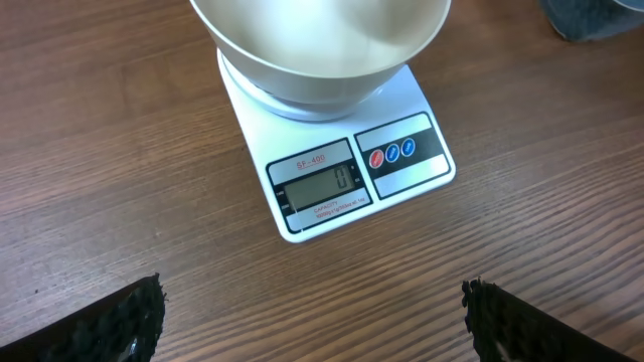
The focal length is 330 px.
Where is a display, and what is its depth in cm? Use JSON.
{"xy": [329, 182], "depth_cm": 24.8}
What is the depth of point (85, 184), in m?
0.244
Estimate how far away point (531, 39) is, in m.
0.338
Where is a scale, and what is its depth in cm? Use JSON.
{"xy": [343, 166], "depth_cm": 25.2}
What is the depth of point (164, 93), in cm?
27.2
